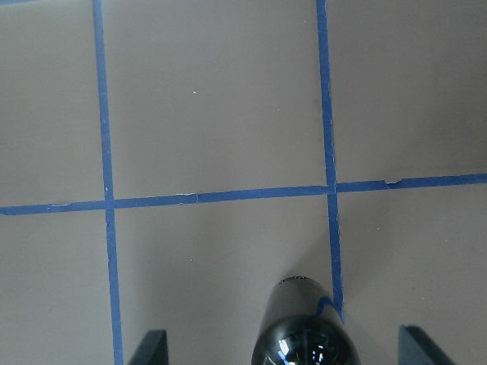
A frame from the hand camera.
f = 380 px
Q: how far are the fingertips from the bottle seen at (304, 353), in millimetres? 83 millimetres
